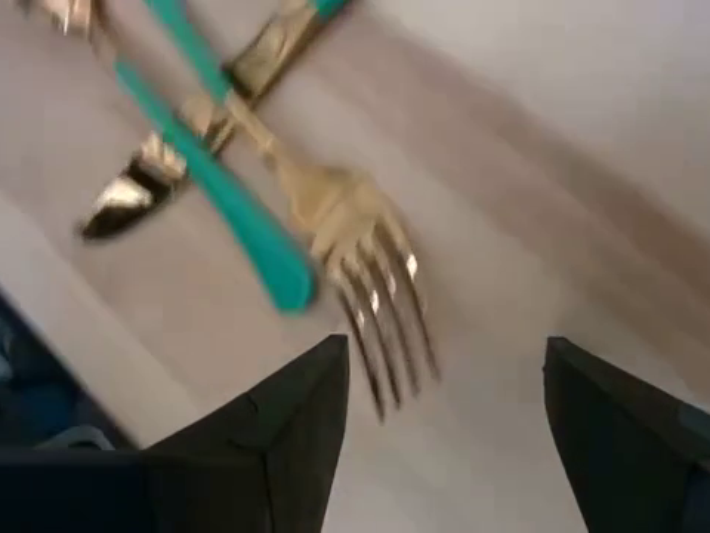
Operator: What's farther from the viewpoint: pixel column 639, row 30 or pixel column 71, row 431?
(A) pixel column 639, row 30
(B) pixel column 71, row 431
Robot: B
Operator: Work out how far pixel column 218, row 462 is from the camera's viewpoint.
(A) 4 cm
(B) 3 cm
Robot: A
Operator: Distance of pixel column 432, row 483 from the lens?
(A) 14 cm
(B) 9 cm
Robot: A
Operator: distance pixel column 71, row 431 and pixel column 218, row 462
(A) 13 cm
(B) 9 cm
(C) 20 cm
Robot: C
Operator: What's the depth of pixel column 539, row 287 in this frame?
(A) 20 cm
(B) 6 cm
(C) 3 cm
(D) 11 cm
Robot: D
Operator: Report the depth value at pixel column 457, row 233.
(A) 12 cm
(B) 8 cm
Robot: A
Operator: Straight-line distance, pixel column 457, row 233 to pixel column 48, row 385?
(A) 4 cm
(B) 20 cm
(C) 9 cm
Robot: B
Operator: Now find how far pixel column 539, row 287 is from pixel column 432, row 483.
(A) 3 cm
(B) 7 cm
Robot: B
